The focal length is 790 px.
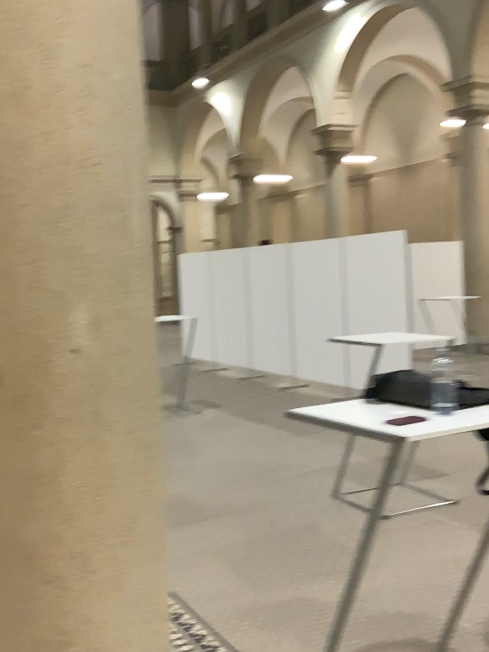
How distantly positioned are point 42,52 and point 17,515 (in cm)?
109

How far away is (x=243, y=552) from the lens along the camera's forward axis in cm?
442

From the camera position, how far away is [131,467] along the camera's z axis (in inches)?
76.3

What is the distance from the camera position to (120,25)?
72.0 inches

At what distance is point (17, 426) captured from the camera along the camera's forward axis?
1.88 metres

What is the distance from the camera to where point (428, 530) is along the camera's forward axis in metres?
4.69

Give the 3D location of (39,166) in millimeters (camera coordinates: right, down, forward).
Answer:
(-482, -373, 1838)

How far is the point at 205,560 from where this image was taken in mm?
4340

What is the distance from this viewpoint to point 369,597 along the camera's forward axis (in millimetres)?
3770

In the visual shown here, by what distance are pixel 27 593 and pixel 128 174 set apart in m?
1.03

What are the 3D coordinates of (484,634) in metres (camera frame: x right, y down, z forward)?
(1.00, 1.28, 3.36)

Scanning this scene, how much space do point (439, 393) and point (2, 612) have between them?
5.31ft

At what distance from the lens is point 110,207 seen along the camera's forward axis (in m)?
1.84

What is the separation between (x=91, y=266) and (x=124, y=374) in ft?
0.88

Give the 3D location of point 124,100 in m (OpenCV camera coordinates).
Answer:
(-0.28, -0.53, 1.82)

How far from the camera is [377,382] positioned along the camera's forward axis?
2929mm
